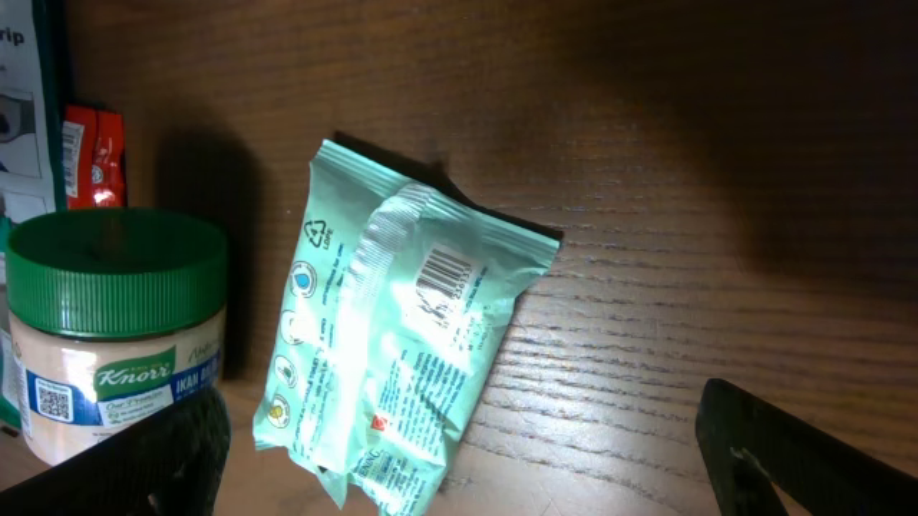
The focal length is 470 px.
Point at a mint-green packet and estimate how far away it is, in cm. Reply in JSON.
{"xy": [412, 271], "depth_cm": 14.2}
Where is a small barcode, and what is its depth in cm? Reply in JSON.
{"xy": [445, 274], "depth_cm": 14.0}
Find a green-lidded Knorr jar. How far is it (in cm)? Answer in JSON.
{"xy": [116, 271], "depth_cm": 14.6}
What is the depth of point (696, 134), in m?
0.121
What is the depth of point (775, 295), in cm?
12.3
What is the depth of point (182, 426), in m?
0.080
